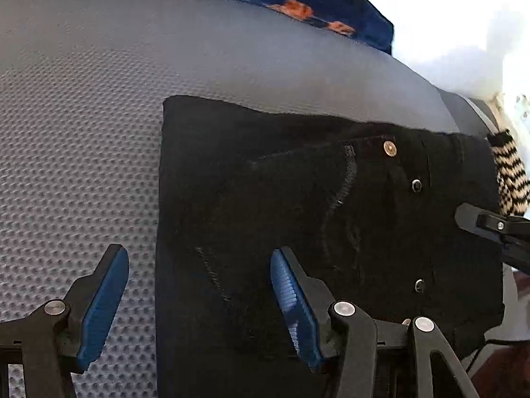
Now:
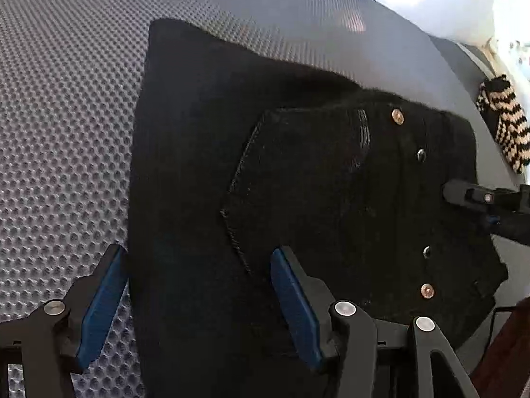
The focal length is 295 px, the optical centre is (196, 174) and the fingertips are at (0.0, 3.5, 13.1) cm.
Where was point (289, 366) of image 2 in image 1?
[288, 370]
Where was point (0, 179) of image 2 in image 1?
[12, 188]
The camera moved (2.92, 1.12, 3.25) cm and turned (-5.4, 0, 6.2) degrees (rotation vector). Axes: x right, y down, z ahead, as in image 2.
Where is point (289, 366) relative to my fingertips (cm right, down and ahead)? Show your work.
Same point in image 1: (288, 370)
Lens distortion: too large to triangulate
Depth by eye ≈ 11.7 cm
Right of the camera ≈ 4.6 cm
Down from the camera ≈ 9.4 cm
Offset = (right, down, depth) - fingertips = (4.6, 9.4, 11.7) - (0.0, 3.5, 13.1) = (4.6, 5.9, -1.4) cm
Is that point where the fingertips would close? no
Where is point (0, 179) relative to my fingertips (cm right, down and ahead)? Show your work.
Same point in image 1: (12, 188)
Lens distortion: too large to triangulate
Depth by eye ≈ 15.4 cm
Right of the camera ≈ -12.3 cm
Down from the camera ≈ 0.3 cm
Offset = (right, down, depth) - fingertips = (-12.3, 0.3, 15.4) - (0.0, 3.5, 13.1) = (-12.3, -3.2, 2.3) cm
Is that point where the fingertips would close? no
